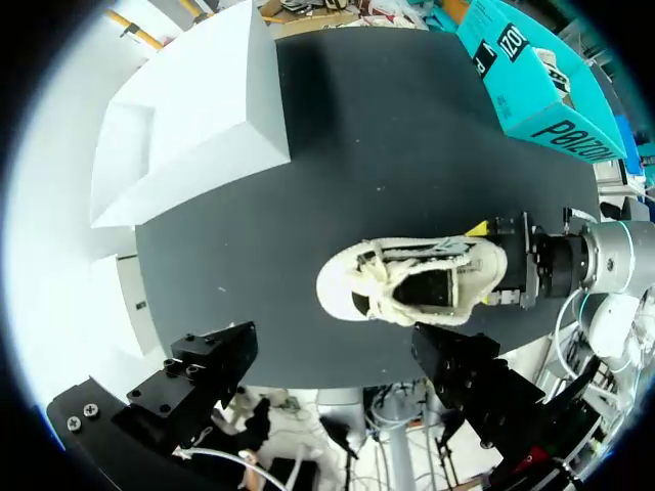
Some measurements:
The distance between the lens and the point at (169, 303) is 13.5 inches.
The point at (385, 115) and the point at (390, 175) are 3.8 inches apart.
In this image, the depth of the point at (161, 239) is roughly 12.9 inches.
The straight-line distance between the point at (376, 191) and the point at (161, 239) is 15.9 inches.
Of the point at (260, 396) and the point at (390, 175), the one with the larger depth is the point at (260, 396).
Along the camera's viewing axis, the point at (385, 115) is 10.5 inches out.
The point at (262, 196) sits 11.8 inches from the camera.
